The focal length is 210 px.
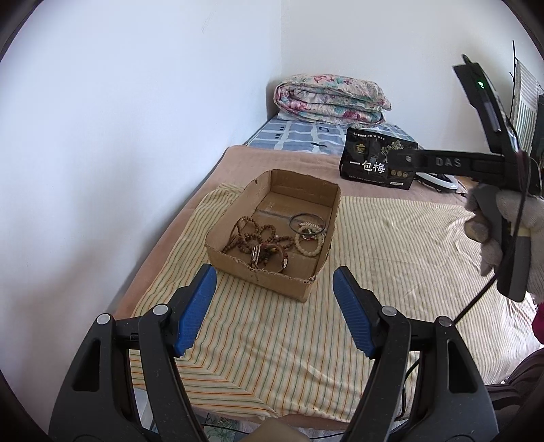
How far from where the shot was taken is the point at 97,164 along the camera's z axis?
0.723ft

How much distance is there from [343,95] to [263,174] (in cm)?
98.1

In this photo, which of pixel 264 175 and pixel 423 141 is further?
pixel 423 141

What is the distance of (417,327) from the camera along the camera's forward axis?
6.3cm

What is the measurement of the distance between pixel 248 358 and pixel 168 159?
402 mm

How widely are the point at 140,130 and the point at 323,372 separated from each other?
18.41 inches

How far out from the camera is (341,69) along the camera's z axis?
1.298 metres

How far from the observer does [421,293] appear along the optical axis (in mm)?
275

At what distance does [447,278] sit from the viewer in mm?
290

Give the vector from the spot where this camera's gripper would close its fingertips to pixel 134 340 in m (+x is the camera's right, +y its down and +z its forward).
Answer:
(-0.055, 0.015, -0.072)

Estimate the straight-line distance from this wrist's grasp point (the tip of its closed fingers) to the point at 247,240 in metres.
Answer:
0.241

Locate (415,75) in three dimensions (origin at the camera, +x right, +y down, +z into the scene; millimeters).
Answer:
(1189, -1161, 1151)

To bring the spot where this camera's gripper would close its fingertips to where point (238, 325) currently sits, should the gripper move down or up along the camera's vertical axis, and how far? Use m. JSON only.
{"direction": "down", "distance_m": 0.114}

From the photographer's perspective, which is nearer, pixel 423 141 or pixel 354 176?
pixel 354 176

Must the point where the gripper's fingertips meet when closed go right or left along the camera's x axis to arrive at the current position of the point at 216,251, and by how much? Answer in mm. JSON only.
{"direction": "left", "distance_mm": 78}

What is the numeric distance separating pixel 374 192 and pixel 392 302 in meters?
0.331

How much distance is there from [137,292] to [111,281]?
0.056 meters

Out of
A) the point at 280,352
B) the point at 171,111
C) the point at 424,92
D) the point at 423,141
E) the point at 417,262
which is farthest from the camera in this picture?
the point at 423,141

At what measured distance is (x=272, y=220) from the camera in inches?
16.36

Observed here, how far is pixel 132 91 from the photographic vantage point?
9.74 inches

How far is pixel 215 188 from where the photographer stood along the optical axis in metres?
0.521

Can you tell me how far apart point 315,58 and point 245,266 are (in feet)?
5.543

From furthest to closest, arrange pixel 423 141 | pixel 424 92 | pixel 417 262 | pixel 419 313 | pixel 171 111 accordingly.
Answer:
pixel 423 141, pixel 424 92, pixel 171 111, pixel 417 262, pixel 419 313

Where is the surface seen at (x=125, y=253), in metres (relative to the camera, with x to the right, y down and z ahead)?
(-0.265, 0.070, 0.305)

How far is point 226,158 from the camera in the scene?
65.7 centimetres

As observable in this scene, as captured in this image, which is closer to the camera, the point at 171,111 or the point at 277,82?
the point at 171,111

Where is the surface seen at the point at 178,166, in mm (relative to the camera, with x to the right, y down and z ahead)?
(-219, -112, 444)
